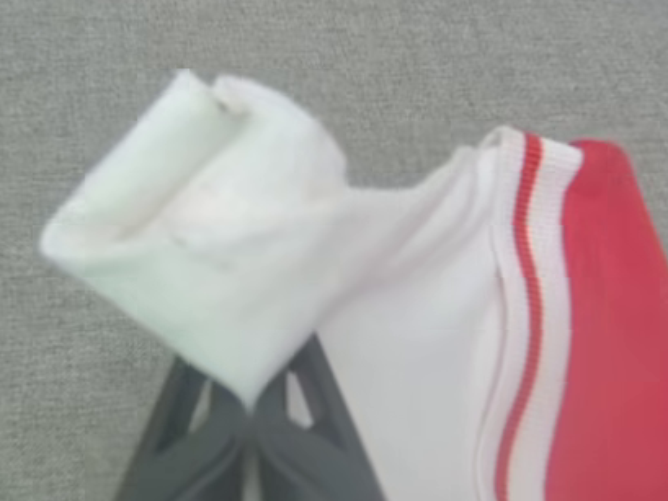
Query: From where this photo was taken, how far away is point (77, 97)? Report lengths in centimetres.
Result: I'd say 23.1 centimetres.
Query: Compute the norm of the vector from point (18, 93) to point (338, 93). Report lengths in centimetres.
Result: Straight line: 9.4 centimetres.
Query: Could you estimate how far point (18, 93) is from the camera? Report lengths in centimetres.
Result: It's about 22.9 centimetres away.
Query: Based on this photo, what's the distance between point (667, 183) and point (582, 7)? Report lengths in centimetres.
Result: approx 7.6 centimetres
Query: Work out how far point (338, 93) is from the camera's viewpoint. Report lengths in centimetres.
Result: 24.4 centimetres.
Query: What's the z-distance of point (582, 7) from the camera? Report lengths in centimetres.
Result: It's 28.3 centimetres away.
